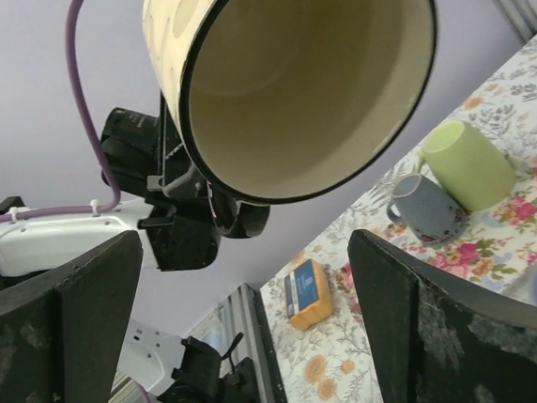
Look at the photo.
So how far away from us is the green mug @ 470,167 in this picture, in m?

Roughly 0.494 m.

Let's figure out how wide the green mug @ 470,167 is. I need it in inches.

Roughly 3.0 in.

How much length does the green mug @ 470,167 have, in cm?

Roughly 12.3 cm.

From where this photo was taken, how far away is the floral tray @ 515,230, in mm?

Roughly 463 mm.

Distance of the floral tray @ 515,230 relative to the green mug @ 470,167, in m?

Roughly 0.088 m.

